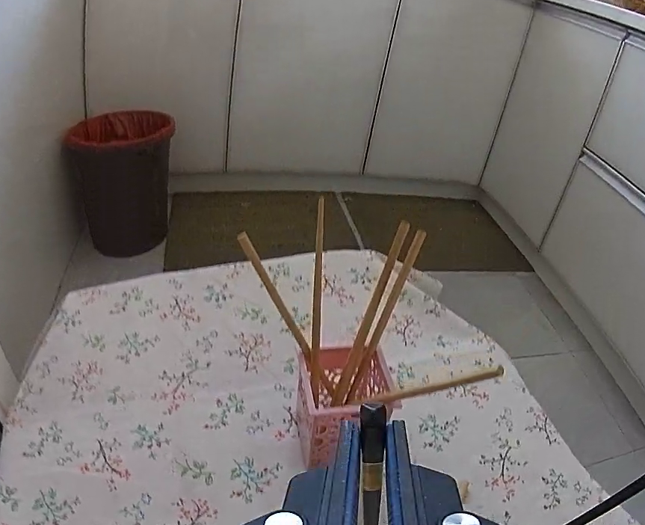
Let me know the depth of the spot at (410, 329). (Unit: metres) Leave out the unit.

0.588

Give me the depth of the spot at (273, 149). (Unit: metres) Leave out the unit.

1.284

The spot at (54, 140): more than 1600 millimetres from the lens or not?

no

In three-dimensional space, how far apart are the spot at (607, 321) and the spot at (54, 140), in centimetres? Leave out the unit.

132.1

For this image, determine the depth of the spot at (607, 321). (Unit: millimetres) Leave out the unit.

907

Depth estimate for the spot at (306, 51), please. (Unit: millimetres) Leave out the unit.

1122

